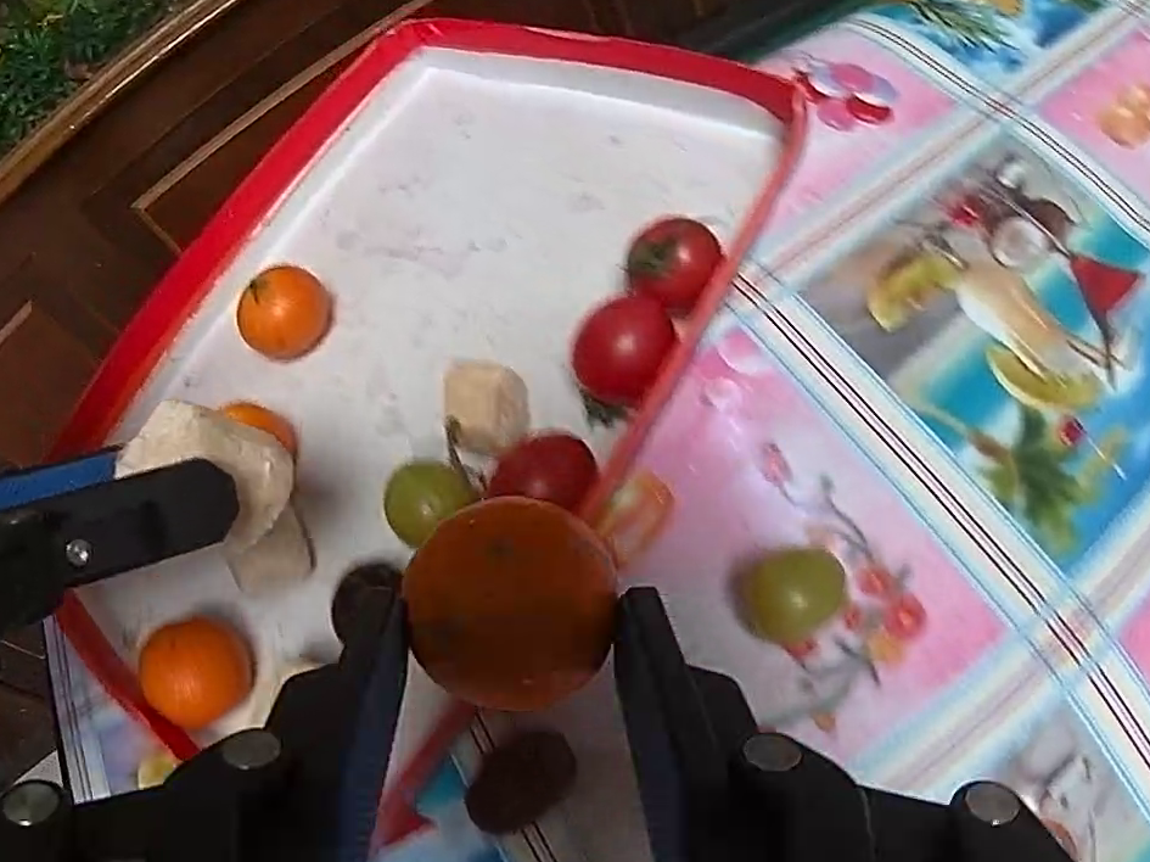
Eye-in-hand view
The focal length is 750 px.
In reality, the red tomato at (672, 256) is 25 mm wide.
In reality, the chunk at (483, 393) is 25 mm wide.
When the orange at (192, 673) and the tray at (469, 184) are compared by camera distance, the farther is the tray.
